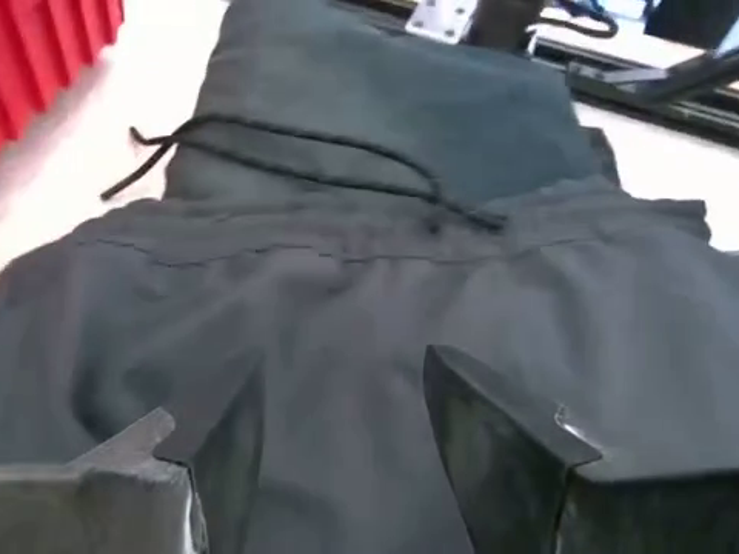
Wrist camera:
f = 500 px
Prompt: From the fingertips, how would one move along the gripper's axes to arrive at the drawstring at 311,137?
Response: 0.3cm left / 3.4cm up / 21.1cm forward

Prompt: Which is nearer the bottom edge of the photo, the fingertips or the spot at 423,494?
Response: the spot at 423,494

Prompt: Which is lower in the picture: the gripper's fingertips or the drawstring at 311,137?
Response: the gripper's fingertips

